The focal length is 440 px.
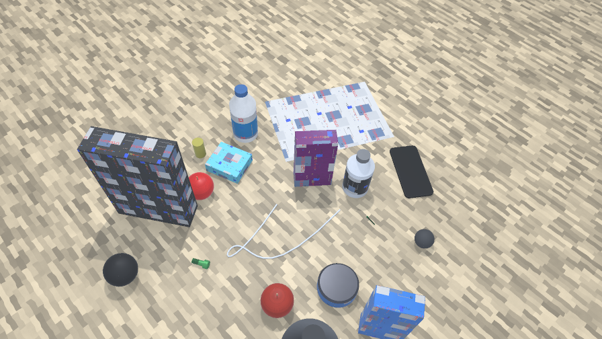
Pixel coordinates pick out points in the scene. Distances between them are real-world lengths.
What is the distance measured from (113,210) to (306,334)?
63.0 centimetres

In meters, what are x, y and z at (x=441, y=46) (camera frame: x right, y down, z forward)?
(0.438, -0.381, 1.359)

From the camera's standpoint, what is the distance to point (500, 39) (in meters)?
1.39

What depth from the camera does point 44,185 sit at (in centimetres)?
103.0

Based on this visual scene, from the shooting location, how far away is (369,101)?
121.9 centimetres

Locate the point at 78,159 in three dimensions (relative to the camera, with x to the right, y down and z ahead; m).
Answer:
(-0.547, -0.026, 1.076)

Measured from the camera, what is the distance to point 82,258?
934mm

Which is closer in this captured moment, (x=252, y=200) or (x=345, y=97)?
(x=252, y=200)

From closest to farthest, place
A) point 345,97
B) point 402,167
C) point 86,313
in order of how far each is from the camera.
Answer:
point 86,313 → point 402,167 → point 345,97

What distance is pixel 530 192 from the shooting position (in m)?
1.07

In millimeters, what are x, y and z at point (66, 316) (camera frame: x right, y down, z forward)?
(-464, 291, 866)

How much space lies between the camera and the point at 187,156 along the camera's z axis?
1.09m

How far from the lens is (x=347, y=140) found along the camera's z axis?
113.9cm

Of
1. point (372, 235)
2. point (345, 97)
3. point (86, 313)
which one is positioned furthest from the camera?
point (345, 97)

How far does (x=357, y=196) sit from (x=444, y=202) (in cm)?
21.0

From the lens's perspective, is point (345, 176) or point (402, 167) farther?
point (402, 167)

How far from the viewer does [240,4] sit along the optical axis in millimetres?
1441

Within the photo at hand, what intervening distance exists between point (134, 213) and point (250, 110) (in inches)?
13.91

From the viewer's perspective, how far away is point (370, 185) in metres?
1.06

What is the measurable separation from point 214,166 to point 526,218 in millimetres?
746

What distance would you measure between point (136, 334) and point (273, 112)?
629 millimetres

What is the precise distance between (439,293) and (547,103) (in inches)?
26.86
